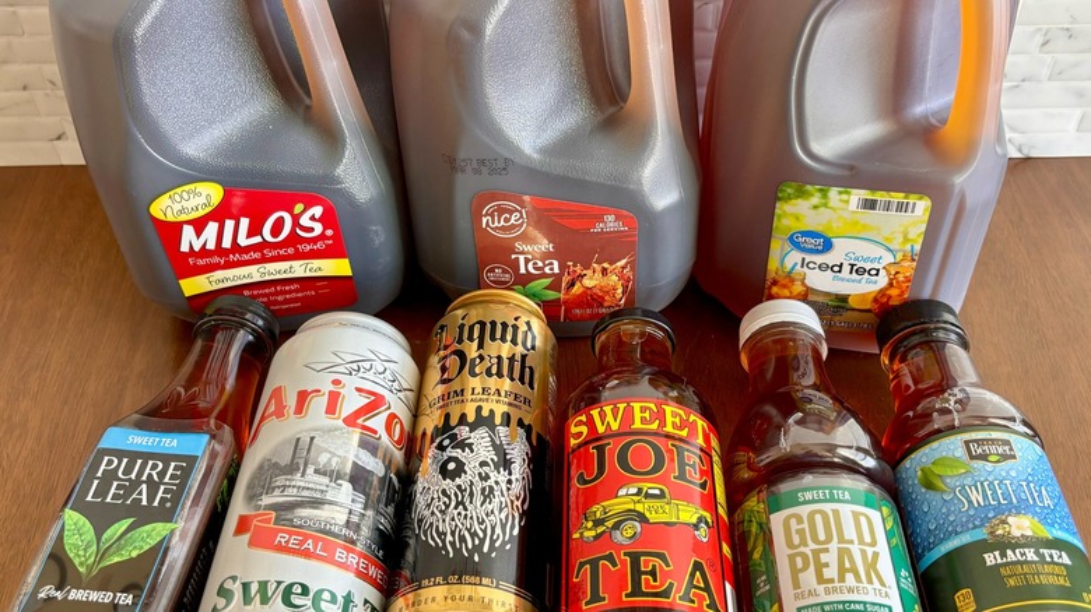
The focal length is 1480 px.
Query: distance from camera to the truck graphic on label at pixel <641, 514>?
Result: The camera is 64.1 cm from the truck graphic on label at pixel <641, 514>.
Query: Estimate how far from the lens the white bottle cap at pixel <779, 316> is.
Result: That's 73.3 cm.
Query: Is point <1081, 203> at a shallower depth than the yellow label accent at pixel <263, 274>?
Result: No
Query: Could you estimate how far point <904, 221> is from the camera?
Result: Looks like 74.8 cm.
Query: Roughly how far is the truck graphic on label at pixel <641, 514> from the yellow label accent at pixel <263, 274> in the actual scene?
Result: Approximately 26.4 cm.
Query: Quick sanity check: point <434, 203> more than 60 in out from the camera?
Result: No
